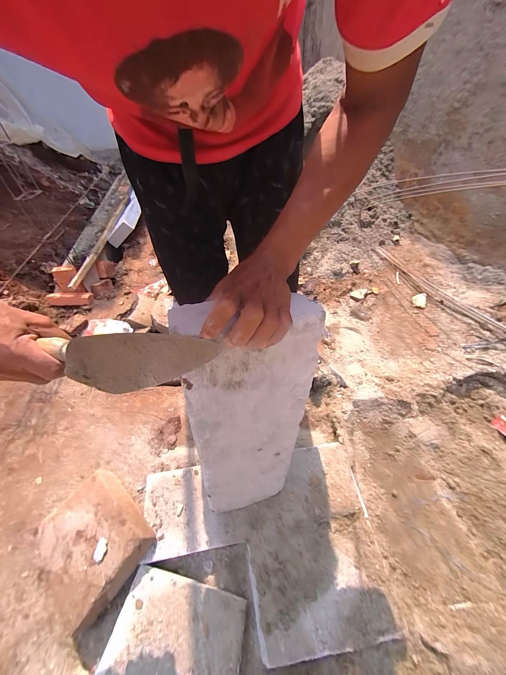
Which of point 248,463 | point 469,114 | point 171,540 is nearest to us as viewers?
point 248,463

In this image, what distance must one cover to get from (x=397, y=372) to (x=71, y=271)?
5.292ft

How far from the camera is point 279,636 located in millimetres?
508

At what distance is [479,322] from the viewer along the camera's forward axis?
0.982 m

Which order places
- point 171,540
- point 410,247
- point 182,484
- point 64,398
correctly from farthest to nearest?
point 410,247 → point 64,398 → point 182,484 → point 171,540

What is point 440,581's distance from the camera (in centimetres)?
58.4

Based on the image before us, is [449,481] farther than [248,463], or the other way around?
[449,481]

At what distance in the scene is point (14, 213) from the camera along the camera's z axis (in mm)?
1495

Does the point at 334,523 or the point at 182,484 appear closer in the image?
the point at 334,523

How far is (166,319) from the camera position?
1.171 metres

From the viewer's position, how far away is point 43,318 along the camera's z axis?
303mm

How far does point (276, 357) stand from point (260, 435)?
19.2 centimetres

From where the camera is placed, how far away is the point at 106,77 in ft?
0.601

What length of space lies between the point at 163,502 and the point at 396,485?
69.4 cm

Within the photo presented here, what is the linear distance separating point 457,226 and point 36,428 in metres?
2.027

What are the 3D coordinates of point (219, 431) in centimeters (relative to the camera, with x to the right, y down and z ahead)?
(-5.3, 15.1, 37.9)

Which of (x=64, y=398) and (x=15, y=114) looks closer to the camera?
(x=64, y=398)

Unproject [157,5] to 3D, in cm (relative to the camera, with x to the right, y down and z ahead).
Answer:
(-6.0, -20.8, 14.8)

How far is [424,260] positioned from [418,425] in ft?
3.225

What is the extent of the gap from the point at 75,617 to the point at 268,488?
1.559 feet

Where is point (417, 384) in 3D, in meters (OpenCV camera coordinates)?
(0.598, 0.170, 0.860)

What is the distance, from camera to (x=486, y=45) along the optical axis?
0.942m

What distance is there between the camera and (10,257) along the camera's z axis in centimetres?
135.3
